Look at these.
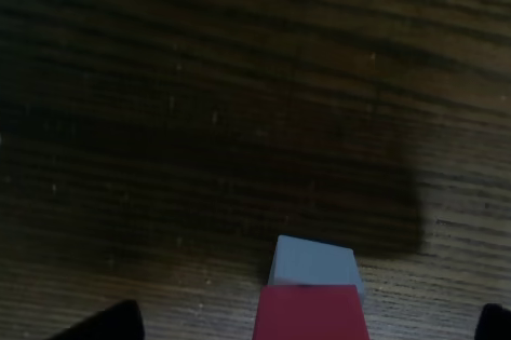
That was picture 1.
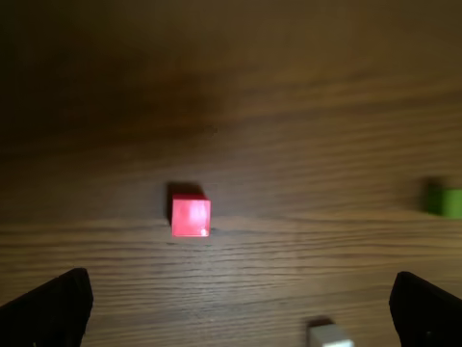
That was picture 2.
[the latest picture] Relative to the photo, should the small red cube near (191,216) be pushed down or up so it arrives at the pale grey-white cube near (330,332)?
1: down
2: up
1
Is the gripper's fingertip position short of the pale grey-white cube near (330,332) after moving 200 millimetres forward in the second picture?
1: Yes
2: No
2
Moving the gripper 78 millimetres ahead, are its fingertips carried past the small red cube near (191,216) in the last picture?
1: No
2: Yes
1
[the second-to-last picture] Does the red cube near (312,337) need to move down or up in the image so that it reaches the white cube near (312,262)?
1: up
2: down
1
